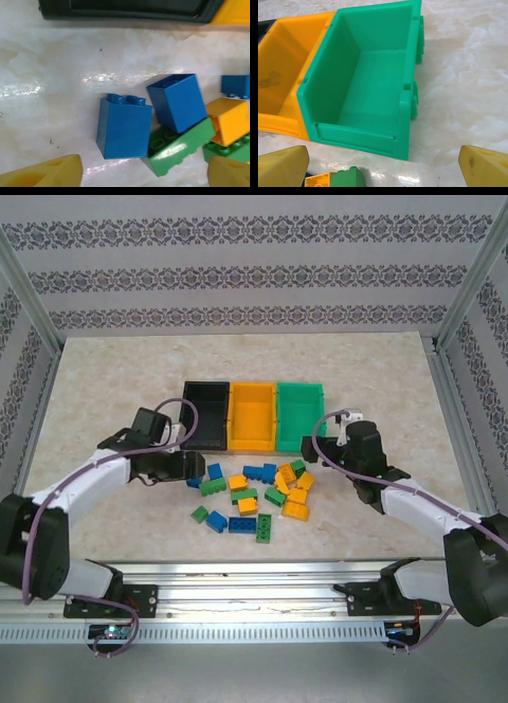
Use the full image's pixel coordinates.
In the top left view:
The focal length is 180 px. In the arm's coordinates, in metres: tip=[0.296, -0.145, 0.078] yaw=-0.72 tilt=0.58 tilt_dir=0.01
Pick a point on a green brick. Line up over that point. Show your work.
Green brick: at (180, 145)
Spot straight below the gripper: (122, 143)
Error right in the picture ≈ 0.049 m
Error up in the picture ≈ -0.007 m
Picture right, in the arm's axes = (cos(yaw), sin(yaw)) = (cos(-0.72), sin(-0.72)) = (0.752, -0.659)
Picture up, in the arm's axes = (-sin(yaw), cos(yaw)) = (0.659, 0.752)
Move = error right × picture right + error up × picture up = 0.049 × (0.752, -0.659) + (-0.007) × (0.659, 0.752) = (0.032, -0.038) m
New position = tip + move = (0.296, -0.145) + (0.032, -0.038) = (0.328, -0.183) m
Distance to move = √(0.032² + (-0.038)²) = 0.050 m
Already lined up (within 0.02 m)? 0.050 ≥ 0.02, so no
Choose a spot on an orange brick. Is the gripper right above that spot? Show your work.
Orange brick: at (228, 121)
Spot straight below the gripper: (122, 143)
Error right in the picture ≈ 0.100 m
Error up in the picture ≈ 0.008 m
Picture right, in the arm's axes = (cos(yaw), sin(yaw)) = (cos(-0.72), sin(-0.72)) = (0.752, -0.659)
Picture up, in the arm's axes = (-sin(yaw), cos(yaw)) = (0.659, 0.752)
Move = error right × picture right + error up × picture up = 0.100 × (0.752, -0.659) + 0.008 × (0.659, 0.752) = (0.080, -0.060) m
New position = tip + move = (0.296, -0.145) + (0.080, -0.060) = (0.376, -0.205) m
Distance to move = √(0.080² + (-0.060)²) = 0.100 m
Lined up (within 0.02 m)? 0.100 ≥ 0.02, so no
